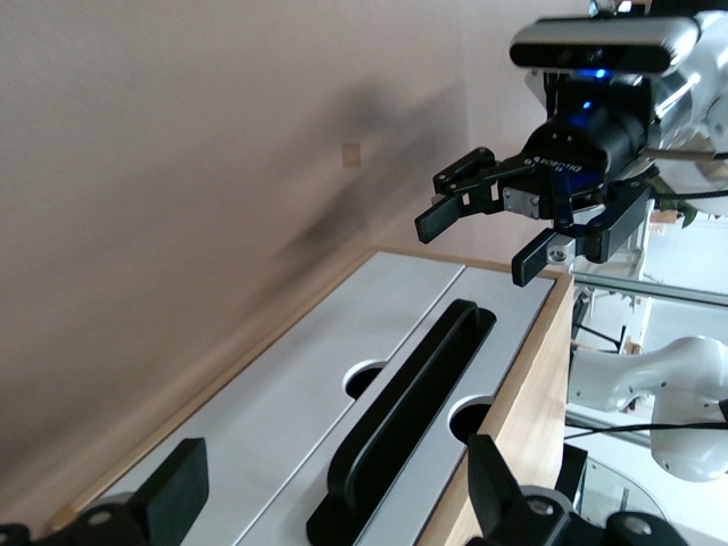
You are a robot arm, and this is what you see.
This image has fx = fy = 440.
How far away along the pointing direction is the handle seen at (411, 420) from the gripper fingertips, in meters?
Approximately 0.093 meters.
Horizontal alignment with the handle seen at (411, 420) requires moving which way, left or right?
Right, judging by the image.
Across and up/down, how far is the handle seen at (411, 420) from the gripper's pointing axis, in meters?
Move 0.036 meters to the right and 0.030 meters down.
